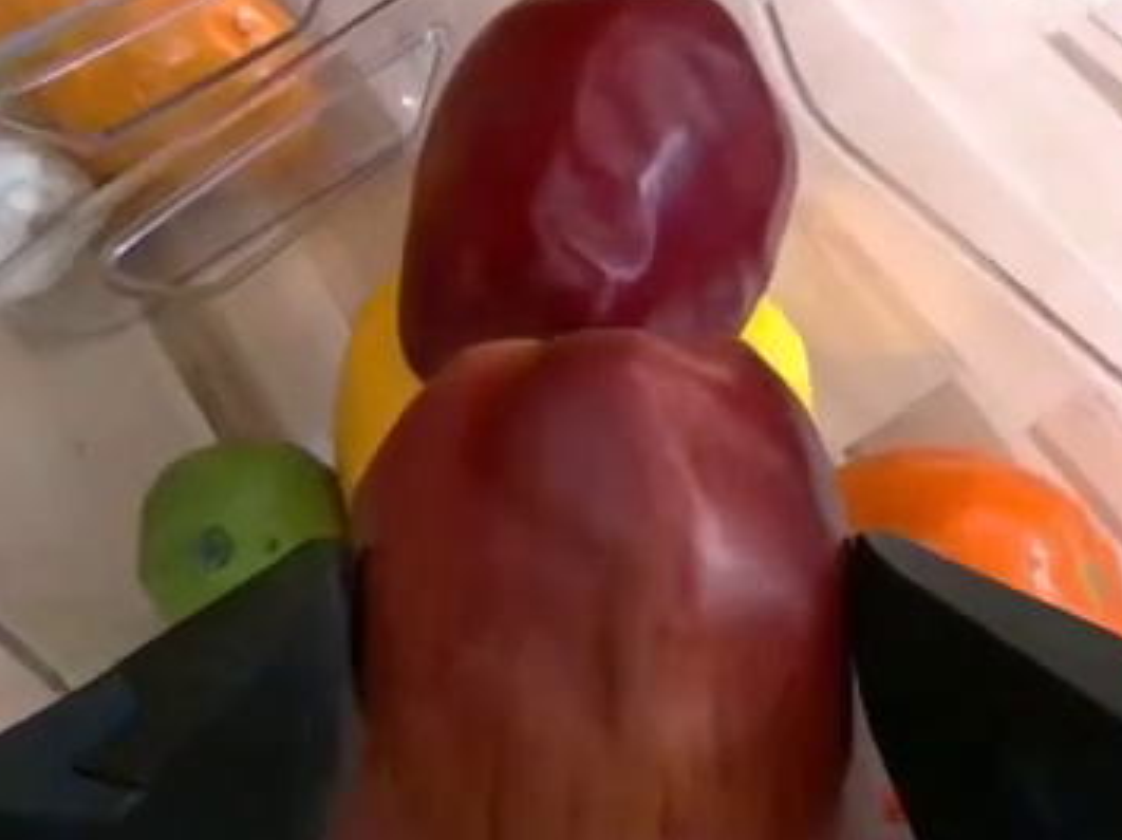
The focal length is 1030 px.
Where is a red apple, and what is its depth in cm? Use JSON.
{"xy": [606, 150], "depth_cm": 15.8}
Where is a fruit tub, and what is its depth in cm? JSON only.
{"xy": [64, 385], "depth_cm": 27.2}
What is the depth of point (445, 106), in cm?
17.8
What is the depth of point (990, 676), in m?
0.079
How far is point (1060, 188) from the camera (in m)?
0.290
